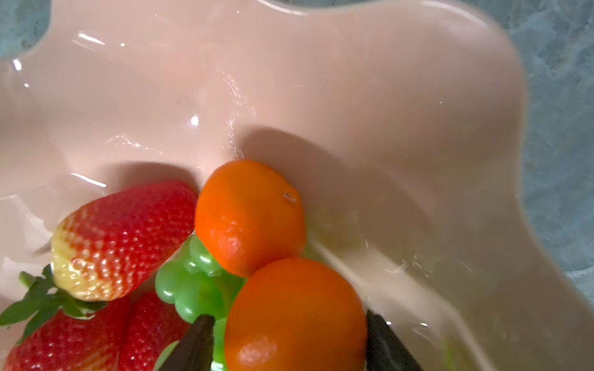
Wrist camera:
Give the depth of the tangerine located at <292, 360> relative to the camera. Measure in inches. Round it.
3 inches

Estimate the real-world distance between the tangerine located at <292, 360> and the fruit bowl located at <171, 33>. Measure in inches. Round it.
4 inches

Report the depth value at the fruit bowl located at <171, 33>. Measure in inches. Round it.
4 inches

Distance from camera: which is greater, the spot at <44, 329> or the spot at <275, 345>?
the spot at <44, 329>

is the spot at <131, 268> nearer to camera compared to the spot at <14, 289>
yep

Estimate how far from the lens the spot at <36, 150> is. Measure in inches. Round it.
5 inches

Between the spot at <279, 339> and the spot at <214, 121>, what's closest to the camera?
the spot at <279, 339>

